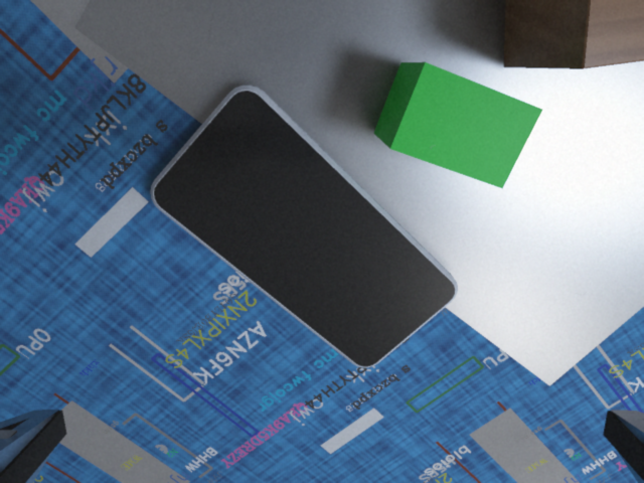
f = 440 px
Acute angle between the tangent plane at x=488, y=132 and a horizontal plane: 0 degrees
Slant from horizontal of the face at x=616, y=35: 0 degrees
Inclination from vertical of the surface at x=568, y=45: 0 degrees
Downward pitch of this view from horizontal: 68 degrees
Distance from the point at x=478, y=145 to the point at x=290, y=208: 8.4 cm
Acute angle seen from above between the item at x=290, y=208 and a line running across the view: 44 degrees
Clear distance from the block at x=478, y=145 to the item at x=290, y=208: 2.1 cm
